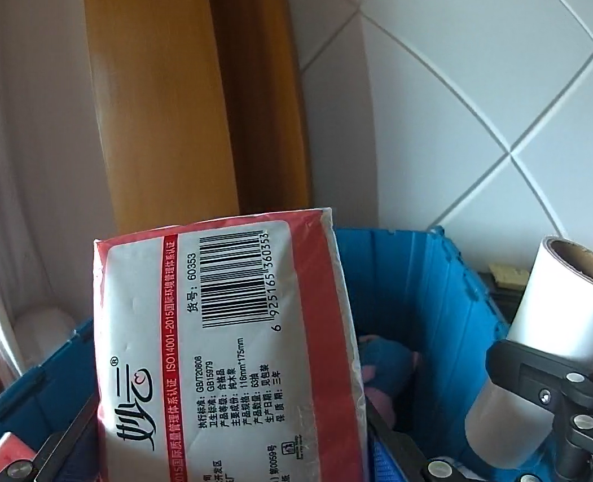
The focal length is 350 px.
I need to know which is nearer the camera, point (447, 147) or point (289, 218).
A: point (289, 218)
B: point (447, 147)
A
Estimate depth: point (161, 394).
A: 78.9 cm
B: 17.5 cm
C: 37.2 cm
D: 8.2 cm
D
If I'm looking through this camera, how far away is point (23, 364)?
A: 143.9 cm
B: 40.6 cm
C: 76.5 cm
C
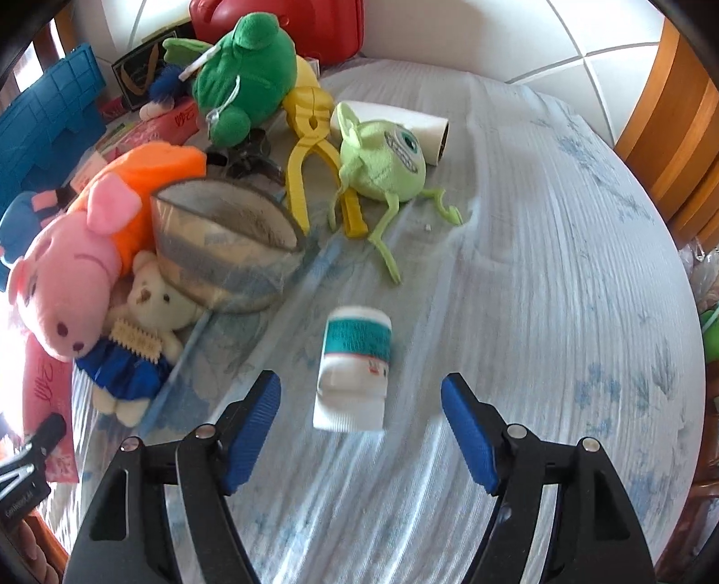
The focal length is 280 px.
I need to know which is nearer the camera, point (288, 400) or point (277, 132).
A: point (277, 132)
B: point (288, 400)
B
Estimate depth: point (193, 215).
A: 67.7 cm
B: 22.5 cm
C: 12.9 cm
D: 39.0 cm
C
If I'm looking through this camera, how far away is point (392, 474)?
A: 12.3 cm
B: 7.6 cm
A
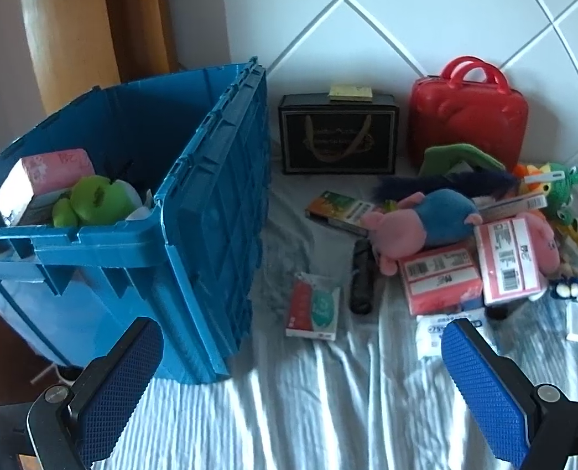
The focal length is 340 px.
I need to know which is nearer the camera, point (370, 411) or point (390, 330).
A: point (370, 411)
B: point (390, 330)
A
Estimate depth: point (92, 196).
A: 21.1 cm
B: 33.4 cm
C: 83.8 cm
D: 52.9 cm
B
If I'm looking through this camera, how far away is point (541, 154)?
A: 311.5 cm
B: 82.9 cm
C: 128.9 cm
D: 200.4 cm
B
